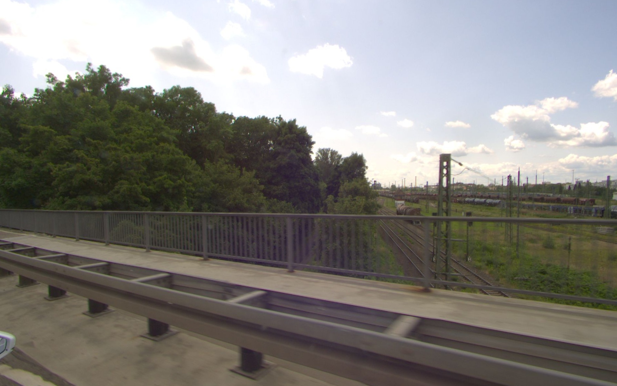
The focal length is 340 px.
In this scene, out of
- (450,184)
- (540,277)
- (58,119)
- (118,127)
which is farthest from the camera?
(540,277)

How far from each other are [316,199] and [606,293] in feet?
141

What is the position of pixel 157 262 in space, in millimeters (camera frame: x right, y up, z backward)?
(-3211, -1423, -7214)

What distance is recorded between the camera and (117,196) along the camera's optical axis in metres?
19.3

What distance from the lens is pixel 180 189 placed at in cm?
2481

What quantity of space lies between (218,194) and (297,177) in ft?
71.9

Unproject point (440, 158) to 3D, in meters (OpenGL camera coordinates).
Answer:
(5.64, 1.41, -14.37)

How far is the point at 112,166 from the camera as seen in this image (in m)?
20.1

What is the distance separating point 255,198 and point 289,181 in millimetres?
18538

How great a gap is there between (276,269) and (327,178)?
32.9 meters

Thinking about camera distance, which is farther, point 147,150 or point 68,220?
point 147,150

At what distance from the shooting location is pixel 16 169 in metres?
21.1

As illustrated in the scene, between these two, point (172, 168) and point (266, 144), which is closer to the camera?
point (172, 168)

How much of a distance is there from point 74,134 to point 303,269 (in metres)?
28.3

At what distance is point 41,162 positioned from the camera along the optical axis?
832 inches

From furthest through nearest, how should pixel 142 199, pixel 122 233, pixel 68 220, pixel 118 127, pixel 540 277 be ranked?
pixel 540 277
pixel 118 127
pixel 142 199
pixel 68 220
pixel 122 233

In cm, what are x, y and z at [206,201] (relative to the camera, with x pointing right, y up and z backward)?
(-962, -75, -3216)

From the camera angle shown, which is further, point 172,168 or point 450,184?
point 172,168

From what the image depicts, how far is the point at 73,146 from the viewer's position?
949 inches

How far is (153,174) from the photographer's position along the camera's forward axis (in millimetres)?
25346

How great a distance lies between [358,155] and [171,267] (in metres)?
65.2

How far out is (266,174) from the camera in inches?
2091

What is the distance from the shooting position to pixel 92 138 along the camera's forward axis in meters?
25.1
